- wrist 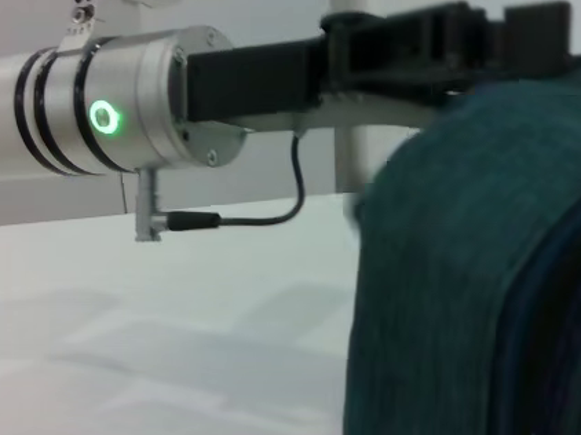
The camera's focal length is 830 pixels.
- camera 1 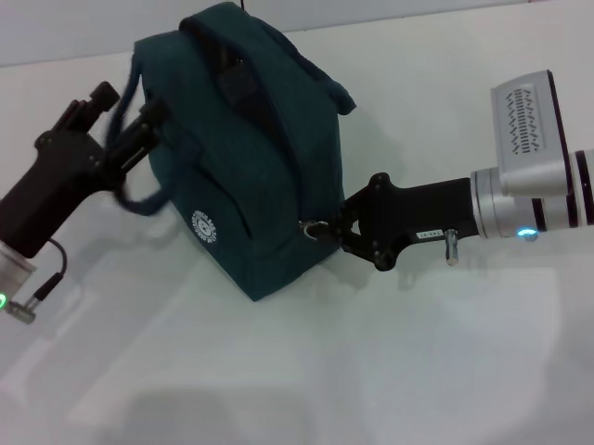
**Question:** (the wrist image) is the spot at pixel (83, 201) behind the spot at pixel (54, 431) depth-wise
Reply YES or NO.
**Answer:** YES

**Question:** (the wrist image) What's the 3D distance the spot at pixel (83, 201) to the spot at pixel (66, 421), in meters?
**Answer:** 0.785

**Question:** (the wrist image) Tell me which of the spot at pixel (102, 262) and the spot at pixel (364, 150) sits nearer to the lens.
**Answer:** spot at pixel (102, 262)

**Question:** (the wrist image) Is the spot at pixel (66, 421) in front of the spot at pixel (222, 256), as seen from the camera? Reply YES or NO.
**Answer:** YES

